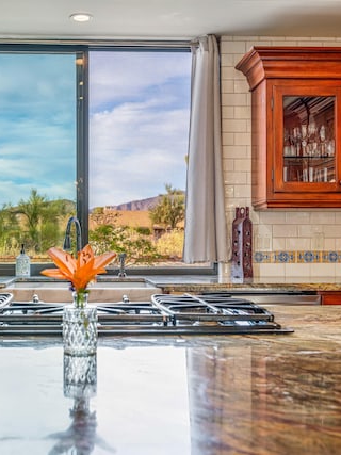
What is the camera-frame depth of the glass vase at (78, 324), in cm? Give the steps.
Edge pixels: (74, 292), (74, 356)
Physical size across the view ≈ 12.1 cm
Size in the image = 356 − 292 = 64 px
Focal length ≈ 580 px
Depth = focal length × physical size ÷ size in the image = 580 × 12.1 ÷ 64 = 109.7 cm
